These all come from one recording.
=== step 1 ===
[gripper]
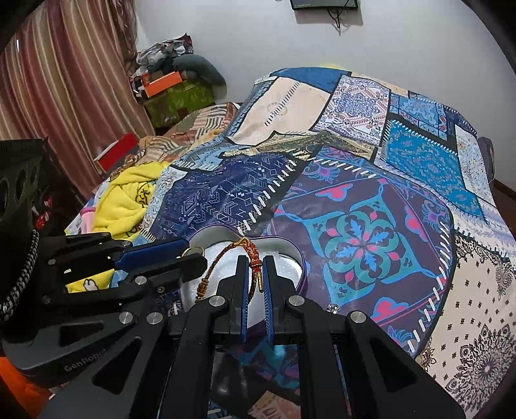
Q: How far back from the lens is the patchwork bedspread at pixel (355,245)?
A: 0.155 meters
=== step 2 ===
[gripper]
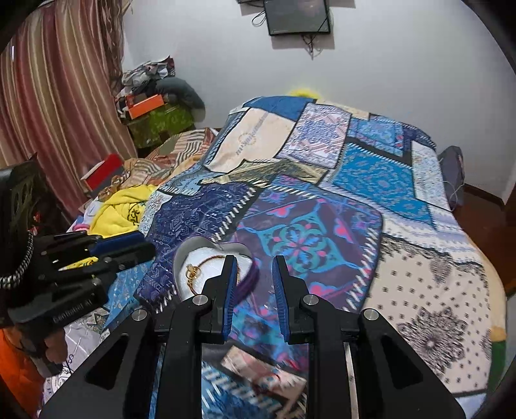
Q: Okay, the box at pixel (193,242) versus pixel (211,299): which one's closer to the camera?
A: Pixel (211,299)
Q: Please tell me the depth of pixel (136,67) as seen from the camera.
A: 1.174 meters
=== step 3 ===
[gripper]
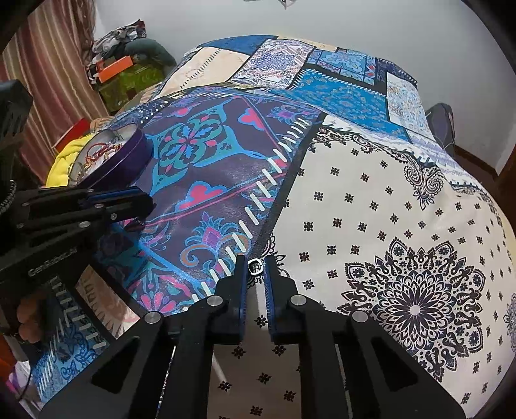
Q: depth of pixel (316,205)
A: 0.130 meters
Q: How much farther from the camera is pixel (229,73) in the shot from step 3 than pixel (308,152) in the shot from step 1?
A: 0.195 meters
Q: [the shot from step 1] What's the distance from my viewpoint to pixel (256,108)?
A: 0.457 meters
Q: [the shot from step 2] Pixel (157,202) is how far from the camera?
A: 0.415 meters
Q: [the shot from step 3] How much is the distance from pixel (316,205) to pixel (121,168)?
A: 0.166 meters
